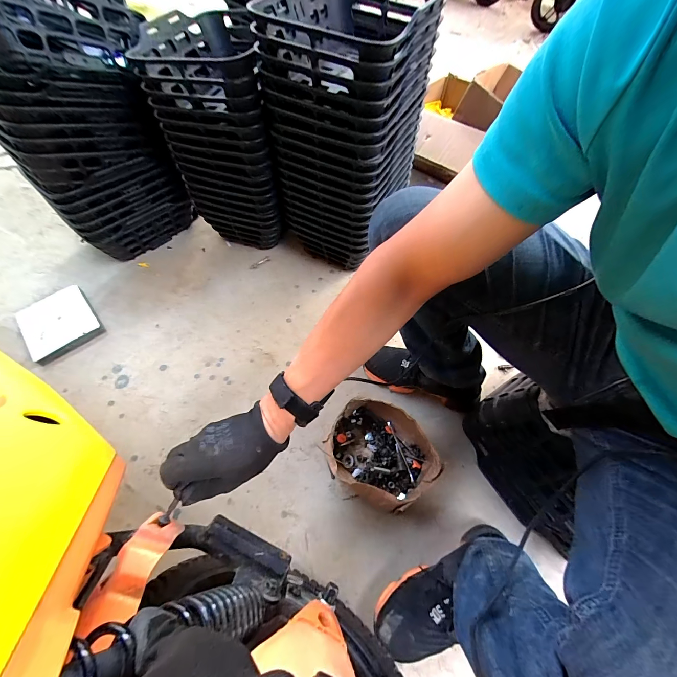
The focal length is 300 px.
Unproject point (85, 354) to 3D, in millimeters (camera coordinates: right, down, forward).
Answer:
(-634, 40, 749)

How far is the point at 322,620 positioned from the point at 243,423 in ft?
0.702

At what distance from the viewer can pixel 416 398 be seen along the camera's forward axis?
694 millimetres

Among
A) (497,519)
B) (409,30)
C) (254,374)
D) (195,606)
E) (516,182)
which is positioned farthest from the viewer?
(254,374)

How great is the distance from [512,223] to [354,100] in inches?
17.02

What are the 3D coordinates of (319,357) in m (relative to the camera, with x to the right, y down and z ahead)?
(-0.022, 0.021, 0.337)

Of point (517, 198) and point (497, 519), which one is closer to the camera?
point (517, 198)

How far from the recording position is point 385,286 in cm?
31.3

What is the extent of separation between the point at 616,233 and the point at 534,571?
1.382 ft

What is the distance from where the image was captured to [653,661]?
0.544ft

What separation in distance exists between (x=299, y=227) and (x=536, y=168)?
681mm

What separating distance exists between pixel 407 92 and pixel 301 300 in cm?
51.3

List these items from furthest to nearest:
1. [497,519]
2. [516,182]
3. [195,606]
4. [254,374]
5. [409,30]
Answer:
[254,374] > [497,519] > [409,30] > [195,606] > [516,182]

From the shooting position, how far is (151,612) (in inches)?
8.22

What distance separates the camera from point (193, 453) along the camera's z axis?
1.047ft

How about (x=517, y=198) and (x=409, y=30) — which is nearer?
(x=517, y=198)

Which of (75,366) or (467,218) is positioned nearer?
(467,218)

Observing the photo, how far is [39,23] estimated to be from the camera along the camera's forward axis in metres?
0.564

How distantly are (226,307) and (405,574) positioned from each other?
72.6 centimetres

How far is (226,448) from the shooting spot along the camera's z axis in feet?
1.060

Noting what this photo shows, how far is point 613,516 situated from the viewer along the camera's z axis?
0.278 metres

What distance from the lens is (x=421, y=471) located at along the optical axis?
0.608 meters

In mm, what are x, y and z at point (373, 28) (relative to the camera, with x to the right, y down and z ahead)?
(77, -694, 669)
